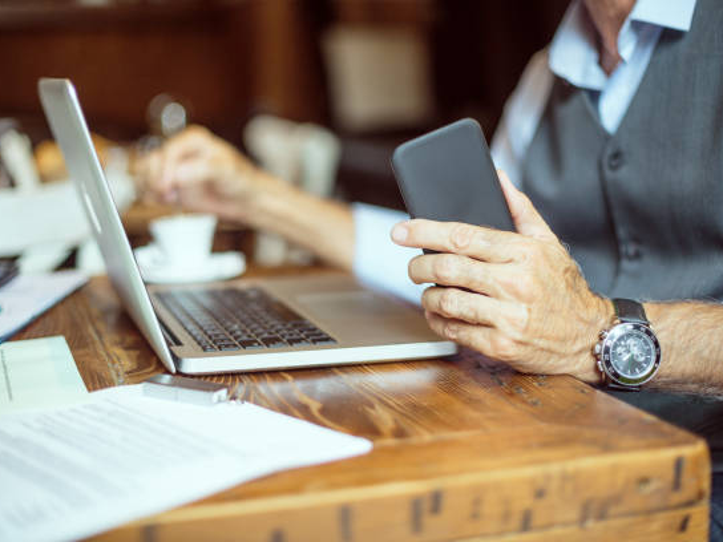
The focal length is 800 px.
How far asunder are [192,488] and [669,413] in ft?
2.08

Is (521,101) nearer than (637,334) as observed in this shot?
No

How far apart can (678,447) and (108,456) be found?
34 centimetres

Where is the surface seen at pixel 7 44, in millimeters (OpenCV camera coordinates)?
(-1958, -1253, 4408)

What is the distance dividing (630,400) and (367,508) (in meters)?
0.55

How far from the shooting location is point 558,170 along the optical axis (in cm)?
109

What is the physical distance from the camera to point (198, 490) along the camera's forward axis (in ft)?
1.42

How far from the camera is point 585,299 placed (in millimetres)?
703

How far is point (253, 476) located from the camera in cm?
45

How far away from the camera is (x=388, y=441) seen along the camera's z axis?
20.1 inches

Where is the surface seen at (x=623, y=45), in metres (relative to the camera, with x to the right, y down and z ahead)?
(0.32, -0.27, 0.96)

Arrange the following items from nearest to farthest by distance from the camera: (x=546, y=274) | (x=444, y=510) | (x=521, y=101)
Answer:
(x=444, y=510), (x=546, y=274), (x=521, y=101)

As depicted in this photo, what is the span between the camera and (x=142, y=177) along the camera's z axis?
131cm

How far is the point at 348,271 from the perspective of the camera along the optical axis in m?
1.23

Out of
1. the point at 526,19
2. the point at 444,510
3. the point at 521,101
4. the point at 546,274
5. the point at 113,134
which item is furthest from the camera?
the point at 526,19

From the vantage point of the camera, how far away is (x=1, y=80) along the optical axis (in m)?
4.43

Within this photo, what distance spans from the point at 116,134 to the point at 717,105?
3192mm

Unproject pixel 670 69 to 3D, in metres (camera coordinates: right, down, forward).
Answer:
(0.36, -0.23, 0.93)

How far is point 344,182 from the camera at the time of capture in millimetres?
4172

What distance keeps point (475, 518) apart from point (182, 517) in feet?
0.53

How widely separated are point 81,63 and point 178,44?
561 millimetres

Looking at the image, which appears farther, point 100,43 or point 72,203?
point 100,43

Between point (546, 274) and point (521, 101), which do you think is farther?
point (521, 101)
